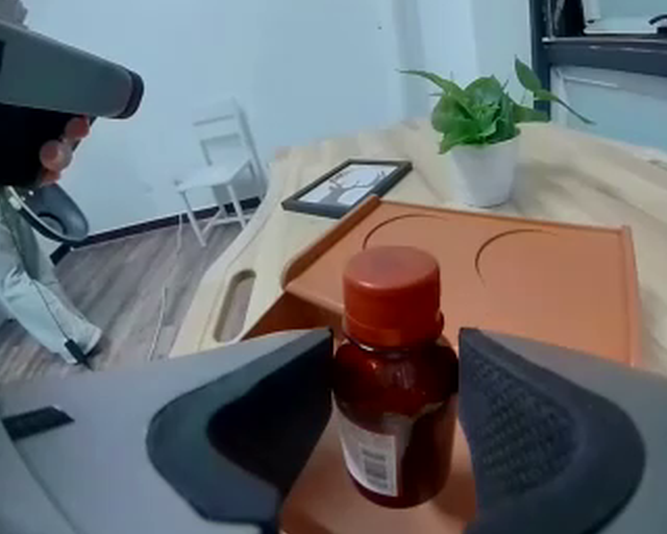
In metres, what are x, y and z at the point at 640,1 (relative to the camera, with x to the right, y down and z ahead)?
(0.962, -0.785, 0.455)

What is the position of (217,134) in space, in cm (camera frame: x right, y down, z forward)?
(-83.6, -87.4, 204.8)

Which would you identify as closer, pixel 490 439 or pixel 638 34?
pixel 490 439

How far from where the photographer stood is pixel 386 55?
1482 millimetres

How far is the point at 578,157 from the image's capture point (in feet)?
1.416

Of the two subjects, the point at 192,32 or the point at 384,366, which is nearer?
the point at 384,366

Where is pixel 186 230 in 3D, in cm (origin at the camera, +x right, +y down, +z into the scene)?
(-111.0, -23.4, 234.8)

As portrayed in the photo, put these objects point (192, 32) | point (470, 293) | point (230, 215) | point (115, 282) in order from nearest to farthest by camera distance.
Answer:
point (470, 293) < point (192, 32) < point (115, 282) < point (230, 215)

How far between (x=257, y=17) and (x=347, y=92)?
2.575 feet

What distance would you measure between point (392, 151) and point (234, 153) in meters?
1.767

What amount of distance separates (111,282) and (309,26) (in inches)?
83.15

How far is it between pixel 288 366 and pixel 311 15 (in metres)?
2.209

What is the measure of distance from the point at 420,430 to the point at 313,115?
218.9 cm

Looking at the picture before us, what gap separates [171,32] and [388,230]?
2309mm

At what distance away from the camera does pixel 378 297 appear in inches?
3.72

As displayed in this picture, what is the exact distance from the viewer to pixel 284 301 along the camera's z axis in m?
0.264

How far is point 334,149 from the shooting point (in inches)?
30.83

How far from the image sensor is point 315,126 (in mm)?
2046

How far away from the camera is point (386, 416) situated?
0.103m

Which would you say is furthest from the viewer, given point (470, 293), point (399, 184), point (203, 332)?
point (399, 184)

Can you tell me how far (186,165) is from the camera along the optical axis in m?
2.202

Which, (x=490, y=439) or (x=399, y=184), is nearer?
(x=490, y=439)

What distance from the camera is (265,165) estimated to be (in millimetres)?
2213
